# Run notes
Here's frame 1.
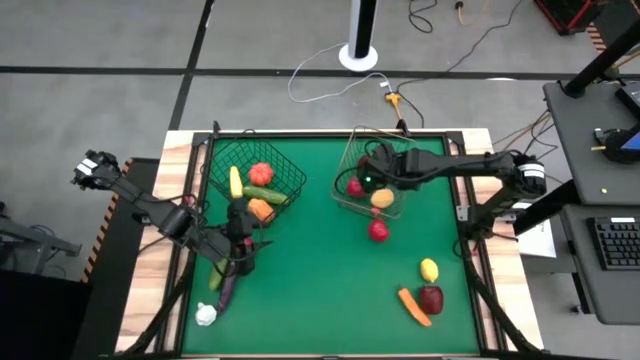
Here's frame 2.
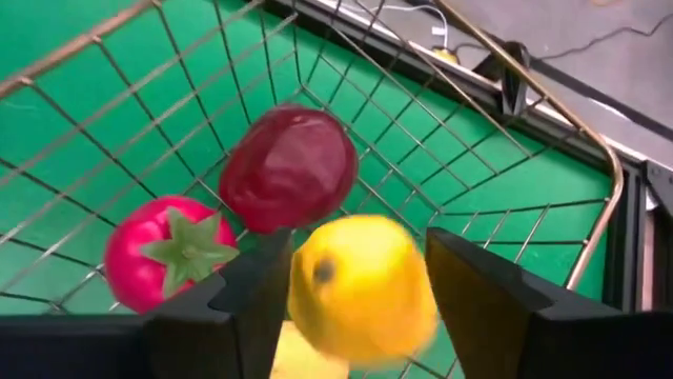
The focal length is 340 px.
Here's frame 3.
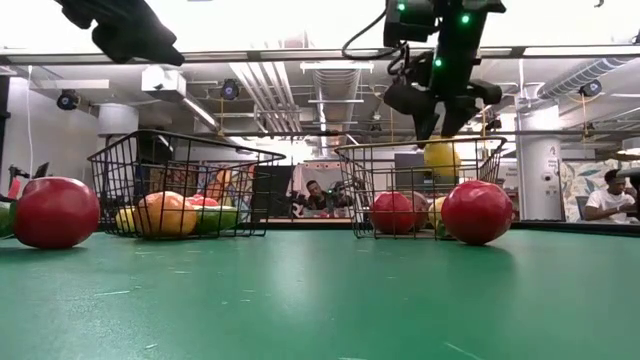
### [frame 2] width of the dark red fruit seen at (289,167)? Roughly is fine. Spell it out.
eighty-one millimetres

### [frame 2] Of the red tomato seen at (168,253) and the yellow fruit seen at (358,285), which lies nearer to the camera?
the yellow fruit

